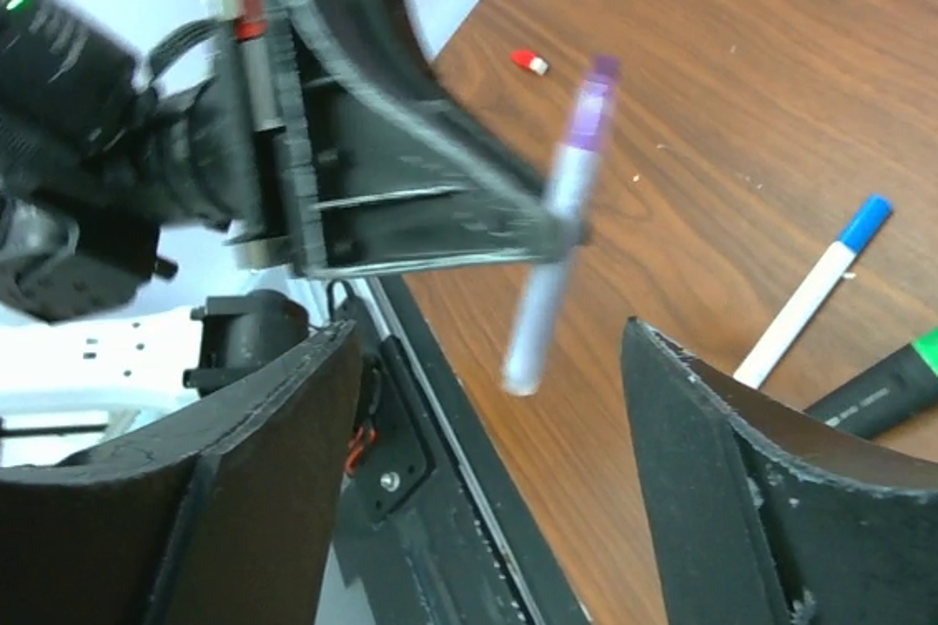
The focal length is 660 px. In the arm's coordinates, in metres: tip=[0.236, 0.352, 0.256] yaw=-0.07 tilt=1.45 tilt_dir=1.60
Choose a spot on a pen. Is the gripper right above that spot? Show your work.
Pen: pixel (574, 172)
Spot straight below the gripper: (821, 489)
Error right in the image ≈ 0.014 m (measured in the arm's xy plane; from this camera angle, the point appears left of the landing spot)
Error up in the image ≈ 0.052 m
Image right, in the arm's axes = (cos(yaw), sin(yaw)) = (cos(-0.07), sin(-0.07)) = (0.998, -0.070)
Image up, in the arm's axes = (-sin(yaw), cos(yaw)) = (0.070, 0.998)
Move = error right × image right + error up × image up = 0.014 × (0.998, -0.070) + 0.052 × (0.070, 0.998) = (0.018, 0.051) m
Target = tip + move = (0.236, 0.352) + (0.018, 0.051) = (0.254, 0.403) m
Length of the move = √(0.018² + 0.051²) = 0.054 m
Lined up (within 0.02 m)? 0.054 ≥ 0.02, so no
